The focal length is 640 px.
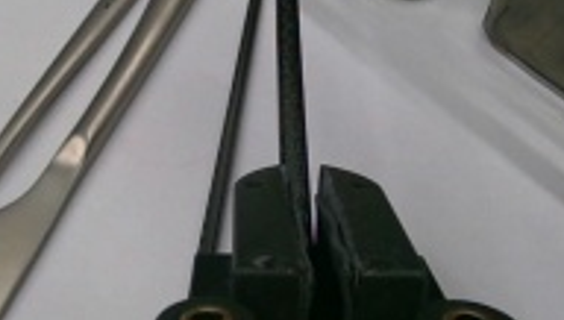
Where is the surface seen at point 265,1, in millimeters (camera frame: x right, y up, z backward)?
(-7, 59, -241)

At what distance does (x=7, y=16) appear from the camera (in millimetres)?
245

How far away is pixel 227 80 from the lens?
0.221 m

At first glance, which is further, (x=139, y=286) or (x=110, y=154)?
(x=110, y=154)

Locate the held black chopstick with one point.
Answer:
[289, 7]

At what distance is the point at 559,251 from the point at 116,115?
143 millimetres

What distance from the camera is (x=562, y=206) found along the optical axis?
0.628 ft

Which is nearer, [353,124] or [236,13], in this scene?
[353,124]

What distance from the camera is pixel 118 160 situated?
20.7 centimetres

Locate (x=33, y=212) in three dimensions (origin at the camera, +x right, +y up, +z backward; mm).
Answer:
(-77, -16, -194)

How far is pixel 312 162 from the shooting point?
0.665 ft

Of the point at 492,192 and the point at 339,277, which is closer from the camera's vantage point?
the point at 339,277

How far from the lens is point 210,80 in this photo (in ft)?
0.728

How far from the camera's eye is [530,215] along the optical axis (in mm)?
190

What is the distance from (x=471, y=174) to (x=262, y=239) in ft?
0.438

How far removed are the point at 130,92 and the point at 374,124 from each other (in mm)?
83

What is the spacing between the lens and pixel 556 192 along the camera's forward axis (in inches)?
7.63
